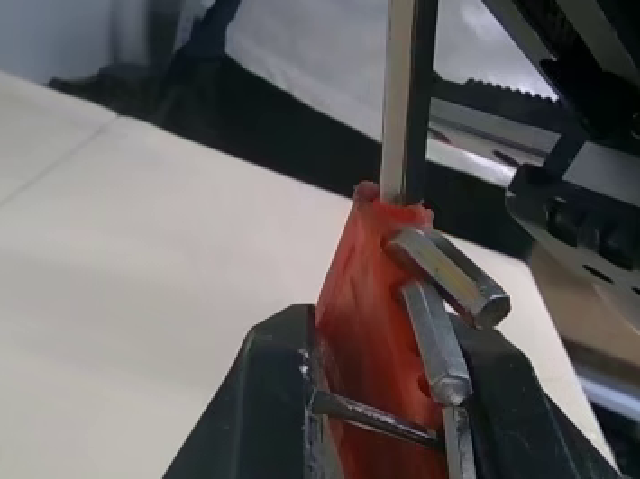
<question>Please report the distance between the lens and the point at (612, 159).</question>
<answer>10.6 centimetres</answer>
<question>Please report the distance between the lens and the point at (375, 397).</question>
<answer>8.2 centimetres</answer>
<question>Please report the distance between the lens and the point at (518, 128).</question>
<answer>11.3 centimetres</answer>
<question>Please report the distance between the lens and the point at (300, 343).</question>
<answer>7.8 centimetres</answer>
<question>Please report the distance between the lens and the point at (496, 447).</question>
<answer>6.5 centimetres</answer>
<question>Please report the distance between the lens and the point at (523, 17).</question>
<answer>9.5 centimetres</answer>
